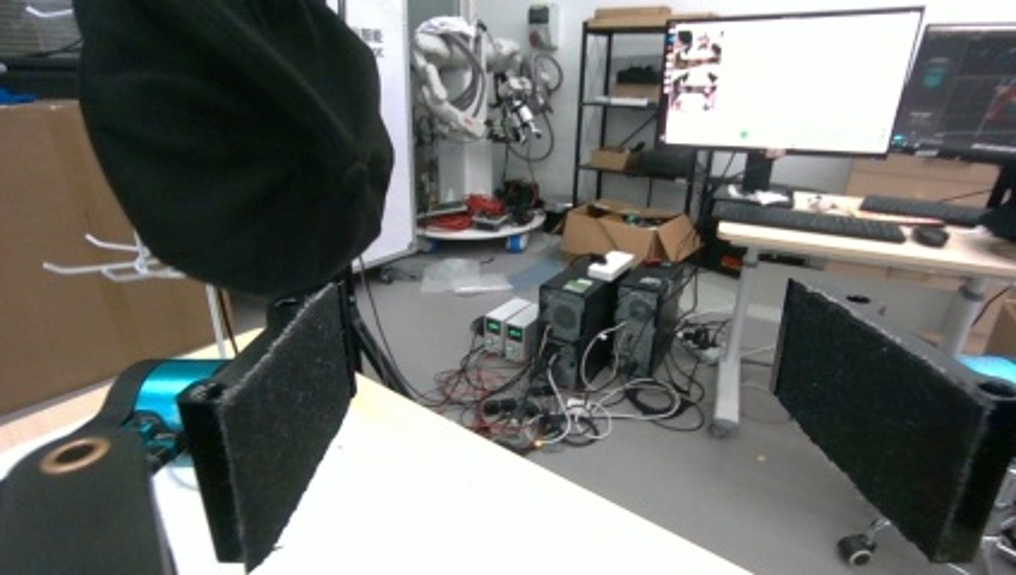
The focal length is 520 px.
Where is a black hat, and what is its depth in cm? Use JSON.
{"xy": [231, 89], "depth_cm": 30.9}
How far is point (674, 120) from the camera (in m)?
1.574
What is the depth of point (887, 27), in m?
1.257
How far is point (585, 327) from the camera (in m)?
1.630
